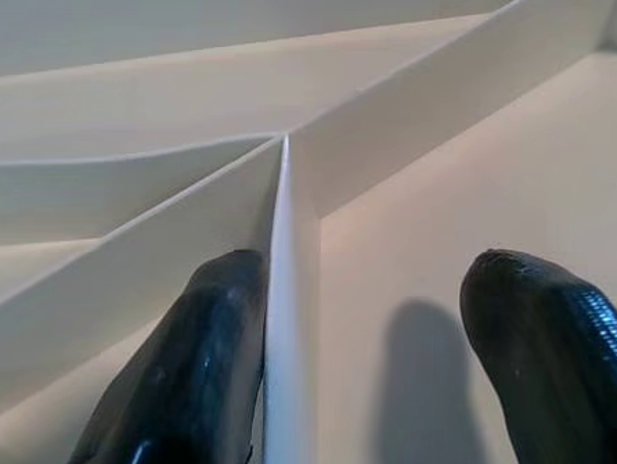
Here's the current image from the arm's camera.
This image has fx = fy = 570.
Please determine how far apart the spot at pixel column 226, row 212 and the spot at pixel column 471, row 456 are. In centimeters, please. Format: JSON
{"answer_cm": 6.4}
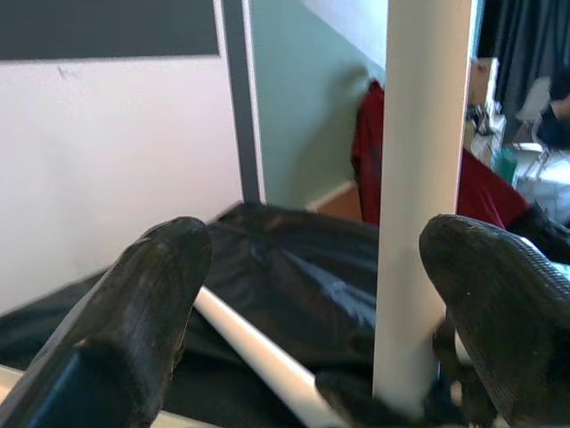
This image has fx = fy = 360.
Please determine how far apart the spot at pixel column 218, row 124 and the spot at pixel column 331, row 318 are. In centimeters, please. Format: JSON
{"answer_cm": 51.0}
